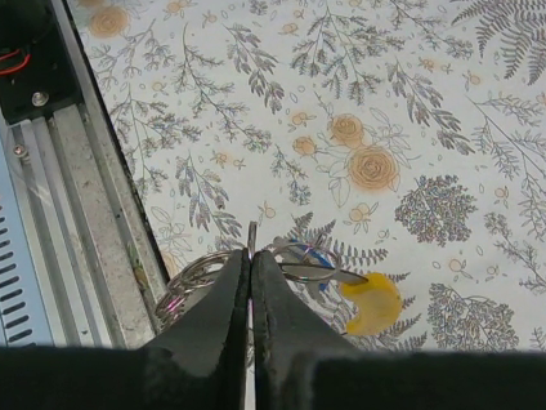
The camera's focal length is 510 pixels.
<question>Depth estimate for the surface at (327,236), please. Tell me briefly.</question>
<answer>Measured from the camera, the surface at (327,236) is 38.9cm away.</answer>
<question>What's the distance from my viewpoint to the surface at (415,116)? Answer in a sentence.</question>
<answer>Judging by eye, the surface at (415,116) is 42.8cm from the camera.</answer>
<question>Please report the distance between the lens and the surface at (453,79). Answer in a sentence.</question>
<answer>From the viewpoint of this photo, the surface at (453,79) is 44.1cm away.</answer>
<question>Tell me how far into the scene the surface at (434,253) sits, measured from the camera. Answer in a sentence.</question>
<answer>The camera sees the surface at (434,253) at a depth of 38.1cm.</answer>
<question>How far does the surface at (206,355) lie from the point of view of this shot? Answer in a sentence.</question>
<answer>Looking through the camera, the surface at (206,355) is about 7.4cm away.</answer>
<question>How far is the surface at (415,116) from the surface at (63,136)? Tell me briefly.</question>
<answer>The surface at (415,116) and the surface at (63,136) are 30.3cm apart.</answer>
<question>Depth reading at the surface at (424,197)? Tell me briefly.</question>
<answer>The scene depth at the surface at (424,197) is 39.9cm.</answer>
<question>need distance the surface at (434,253) to the surface at (327,236)
Answer in a sentence.</question>
<answer>The segment joining the surface at (434,253) and the surface at (327,236) has a length of 8.0cm.</answer>
